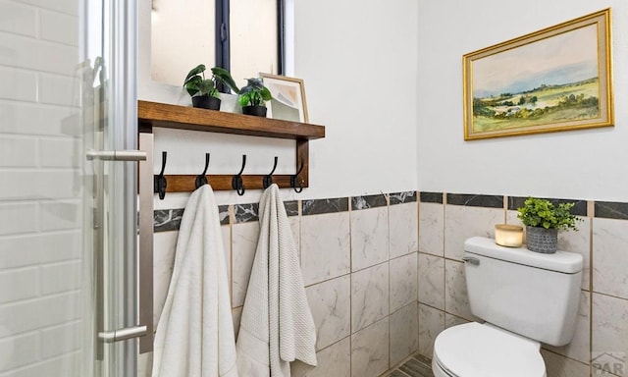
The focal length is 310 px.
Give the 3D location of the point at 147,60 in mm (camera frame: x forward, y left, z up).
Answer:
(932, 495, 381)

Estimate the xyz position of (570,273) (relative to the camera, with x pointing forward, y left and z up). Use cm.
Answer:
(115, -94, -31)

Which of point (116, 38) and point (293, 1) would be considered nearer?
point (116, 38)

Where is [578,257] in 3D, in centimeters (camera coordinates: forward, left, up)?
(120, -102, -27)

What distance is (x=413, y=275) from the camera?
5.83 feet

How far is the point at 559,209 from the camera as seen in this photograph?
123 centimetres

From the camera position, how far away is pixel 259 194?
3.79ft

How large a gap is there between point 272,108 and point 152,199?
539mm

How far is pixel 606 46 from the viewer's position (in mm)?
1186

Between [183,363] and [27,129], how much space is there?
725mm

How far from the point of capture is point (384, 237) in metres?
1.60

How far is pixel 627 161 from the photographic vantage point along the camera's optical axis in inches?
45.4

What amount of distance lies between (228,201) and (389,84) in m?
1.07

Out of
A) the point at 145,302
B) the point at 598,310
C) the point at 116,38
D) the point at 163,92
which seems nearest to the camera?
the point at 116,38

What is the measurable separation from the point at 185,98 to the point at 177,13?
342 millimetres

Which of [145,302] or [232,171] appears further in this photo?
[232,171]

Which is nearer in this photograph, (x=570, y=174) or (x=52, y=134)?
(x=52, y=134)

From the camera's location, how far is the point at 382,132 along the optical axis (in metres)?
1.61

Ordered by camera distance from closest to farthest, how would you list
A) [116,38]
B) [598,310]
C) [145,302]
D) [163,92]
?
[116,38] < [145,302] < [163,92] < [598,310]

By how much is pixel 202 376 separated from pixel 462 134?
60.3 inches

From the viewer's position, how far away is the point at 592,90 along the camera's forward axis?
1.22 metres

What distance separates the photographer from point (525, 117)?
140 cm

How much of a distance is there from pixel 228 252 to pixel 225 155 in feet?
1.09
